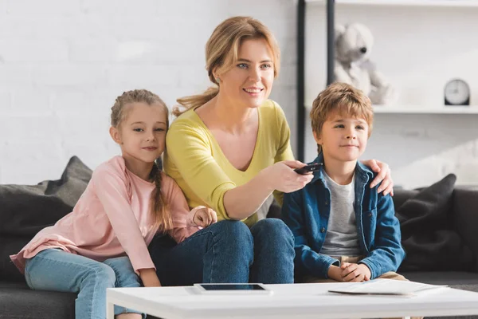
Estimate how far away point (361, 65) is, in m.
5.033
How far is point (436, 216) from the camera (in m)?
4.156
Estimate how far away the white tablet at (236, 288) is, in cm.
311.8
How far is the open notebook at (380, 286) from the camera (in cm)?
319.4
